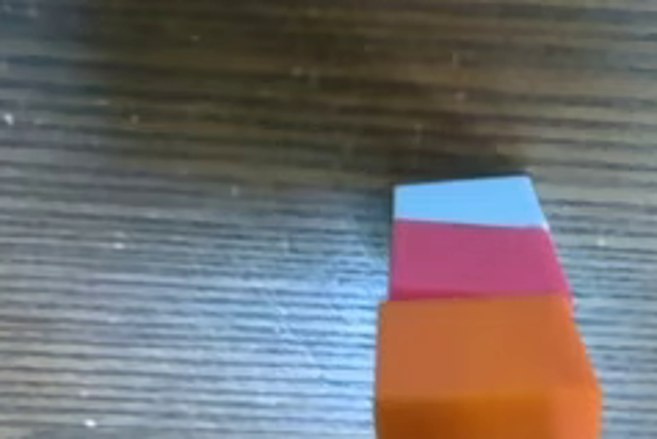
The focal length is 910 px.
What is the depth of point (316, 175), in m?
0.170
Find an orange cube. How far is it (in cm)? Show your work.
Pixel: (487, 387)
Edge pixels: (376, 407), (600, 407)
Size in the image = 600 - 376 = 224 px
Actual size: about 2.7 cm
Depth = focal length * actual size / size in the image = 910 * 2.7 / 224 = 11.0 cm
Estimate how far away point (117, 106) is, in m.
0.164
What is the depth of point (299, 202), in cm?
17.2
